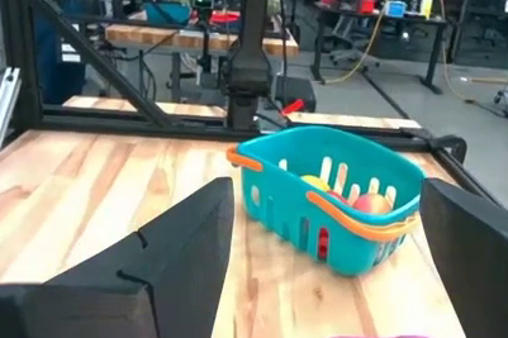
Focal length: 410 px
Query: If the ball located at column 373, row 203 were pushed directly away from the centre of the photo, which way would it move in the image, left or right?
Result: right
Query: From the camera's perspective, should a hand pushing the ball sideways away from the gripper start on its right or left side?
Result: left
Query: Should a planner that only sees the right half of the picture be able to grasp the basket located at column 350, row 238?
Result: yes
